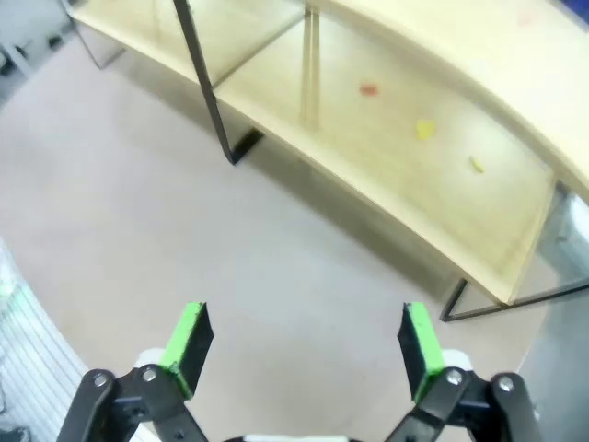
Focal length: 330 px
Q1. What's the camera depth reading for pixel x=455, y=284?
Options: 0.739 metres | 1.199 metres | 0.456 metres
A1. 0.456 metres

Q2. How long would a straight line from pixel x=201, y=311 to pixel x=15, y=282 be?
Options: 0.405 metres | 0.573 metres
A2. 0.573 metres

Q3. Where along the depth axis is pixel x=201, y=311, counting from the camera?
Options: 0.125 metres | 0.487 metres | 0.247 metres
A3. 0.125 metres

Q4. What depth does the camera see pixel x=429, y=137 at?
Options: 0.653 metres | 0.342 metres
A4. 0.342 metres

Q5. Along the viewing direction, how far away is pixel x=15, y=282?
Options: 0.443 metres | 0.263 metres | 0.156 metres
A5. 0.443 metres

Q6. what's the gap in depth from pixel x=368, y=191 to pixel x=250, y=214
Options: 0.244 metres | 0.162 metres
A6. 0.162 metres

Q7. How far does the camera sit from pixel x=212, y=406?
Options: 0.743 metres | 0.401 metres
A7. 0.401 metres

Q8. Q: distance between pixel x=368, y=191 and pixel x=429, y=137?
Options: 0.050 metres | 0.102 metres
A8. 0.102 metres

